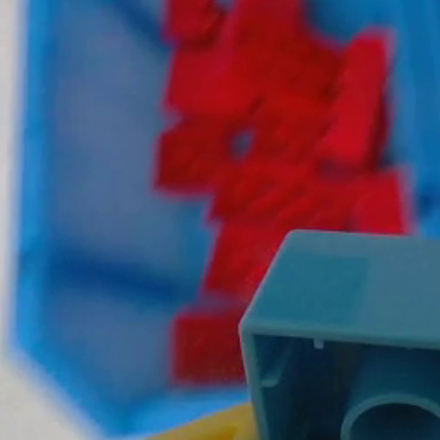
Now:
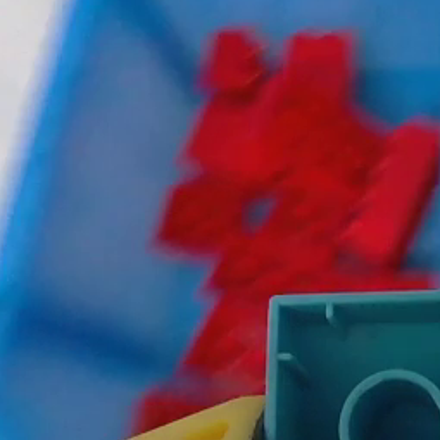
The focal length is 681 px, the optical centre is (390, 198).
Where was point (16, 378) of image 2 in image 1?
[64, 315]
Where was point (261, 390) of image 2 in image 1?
hidden
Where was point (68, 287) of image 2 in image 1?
[88, 235]
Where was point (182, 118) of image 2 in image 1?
[154, 71]
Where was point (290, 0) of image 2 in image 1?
out of view
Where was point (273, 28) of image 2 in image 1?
out of view
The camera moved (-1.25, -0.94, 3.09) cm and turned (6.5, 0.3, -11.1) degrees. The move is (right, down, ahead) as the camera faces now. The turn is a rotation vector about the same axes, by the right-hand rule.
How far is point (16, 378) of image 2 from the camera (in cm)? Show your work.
In image 1: (64, 315)
Lens distortion: small
With the camera's turn undone = (64, 315) rotated by (-6.5, -0.3, 11.1) degrees = (28, 329)
Disparity in y = 329 - 378 = -49 px
Pixels from centre = 329 - 198 = 131 px
Depth = (focal length · move down - pixels from centre · move ahead) / disparity = (681 · (-0.94) - 131 · 3.09) / (-49) = (-640.14 - 404.79) / (-49) = -1044.93 / (-49) = 21.3 cm
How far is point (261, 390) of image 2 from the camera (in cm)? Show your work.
In image 1: hidden, so can't triangulate
Depth by eye ≈ 27.2 cm
